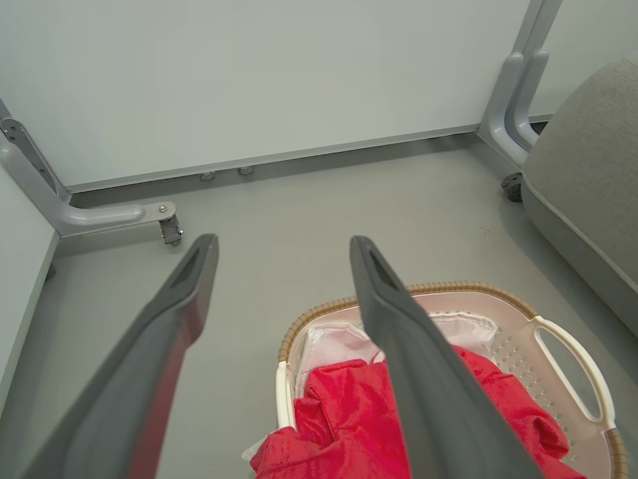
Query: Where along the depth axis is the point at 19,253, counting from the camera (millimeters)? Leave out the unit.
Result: 421
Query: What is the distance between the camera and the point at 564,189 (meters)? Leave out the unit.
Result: 0.536
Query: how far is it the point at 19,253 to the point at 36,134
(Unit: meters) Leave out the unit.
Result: 0.235
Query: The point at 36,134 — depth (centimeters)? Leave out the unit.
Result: 50.9
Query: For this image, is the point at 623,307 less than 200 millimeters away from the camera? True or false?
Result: false
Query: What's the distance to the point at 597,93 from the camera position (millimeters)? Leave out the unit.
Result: 481
